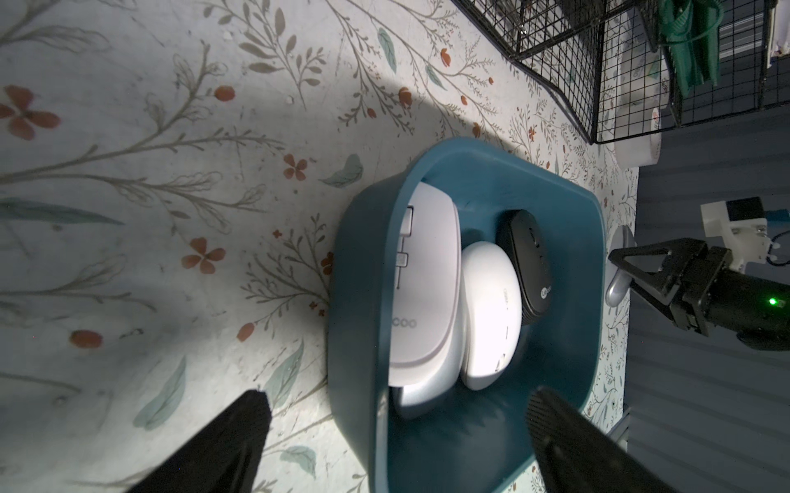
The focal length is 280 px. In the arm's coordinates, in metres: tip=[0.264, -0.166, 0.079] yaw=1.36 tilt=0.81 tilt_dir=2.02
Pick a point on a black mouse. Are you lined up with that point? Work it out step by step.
Black mouse: pixel (519, 238)
Spot straight below the gripper: (329, 358)
Offset right in the picture ≈ 0.171 m
Offset up in the picture ≈ 0.054 m
Picture right, in the arm's axes = (cos(yaw), sin(yaw)) = (cos(1.36), sin(1.36)) = (0.209, 0.978)
Picture up, in the arm's axes = (-sin(yaw), cos(yaw)) = (-0.978, 0.209)
Move = offset right * picture right + offset up * picture up = 0.171 * (0.209, 0.978) + 0.054 * (-0.978, 0.209) = (-0.017, 0.179) m
New position = tip + move = (0.264, -0.166) + (-0.017, 0.179) = (0.247, 0.013) m
Distance to move = sqrt((-0.017)^2 + 0.179^2) = 0.180 m
Lined up (within 0.02 m)? 0.180 >= 0.02, so no
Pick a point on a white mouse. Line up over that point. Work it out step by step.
White mouse: pixel (489, 281)
Spot straight below the gripper: (329, 358)
Offset right in the picture ≈ 0.115 m
Offset up in the picture ≈ 0.026 m
Picture right, in the arm's axes = (cos(yaw), sin(yaw)) = (cos(1.36), sin(1.36)) = (0.209, 0.978)
Picture up, in the arm's axes = (-sin(yaw), cos(yaw)) = (-0.978, 0.209)
Move = offset right * picture right + offset up * picture up = 0.115 * (0.209, 0.978) + 0.026 * (-0.978, 0.209) = (-0.001, 0.118) m
New position = tip + move = (0.264, -0.166) + (-0.001, 0.118) = (0.263, -0.048) m
Distance to move = sqrt((-0.001)^2 + 0.118^2) = 0.118 m
Lined up before moving (within 0.02 m)? 0.118 >= 0.02, so no
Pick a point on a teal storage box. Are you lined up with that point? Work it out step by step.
Teal storage box: pixel (465, 447)
Spot straight below the gripper: (329, 358)
Offset right in the picture ≈ 0.077 m
Offset up in the picture ≈ -0.064 m
Picture right, in the arm's axes = (cos(yaw), sin(yaw)) = (cos(1.36), sin(1.36)) = (0.209, 0.978)
Picture up, in the arm's axes = (-sin(yaw), cos(yaw)) = (-0.978, 0.209)
Move = offset right * picture right + offset up * picture up = 0.077 * (0.209, 0.978) + (-0.064) * (-0.978, 0.209) = (0.079, 0.062) m
New position = tip + move = (0.264, -0.166) + (0.079, 0.062) = (0.343, -0.104) m
Distance to move = sqrt(0.079^2 + 0.062^2) = 0.100 m
Lined up (within 0.02 m)? 0.100 >= 0.02, so no
